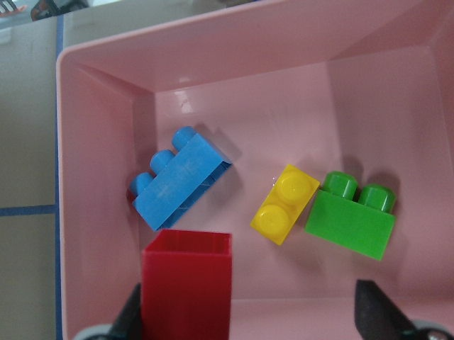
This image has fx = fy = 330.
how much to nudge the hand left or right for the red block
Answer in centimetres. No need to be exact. 3 left
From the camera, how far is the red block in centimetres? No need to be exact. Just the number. 12
